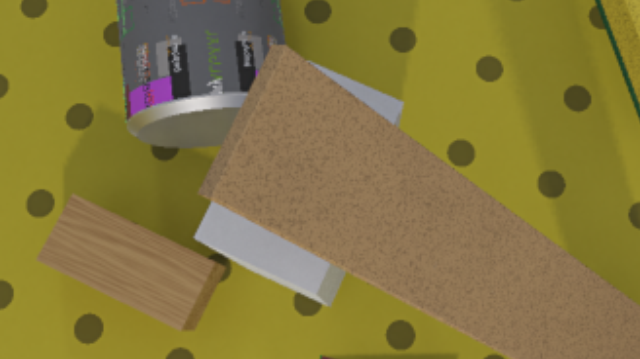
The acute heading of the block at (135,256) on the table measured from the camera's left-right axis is 26°.
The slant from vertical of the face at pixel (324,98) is 45°.
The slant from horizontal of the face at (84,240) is 0°.
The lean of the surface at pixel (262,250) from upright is 90°.
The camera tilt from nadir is 10°.
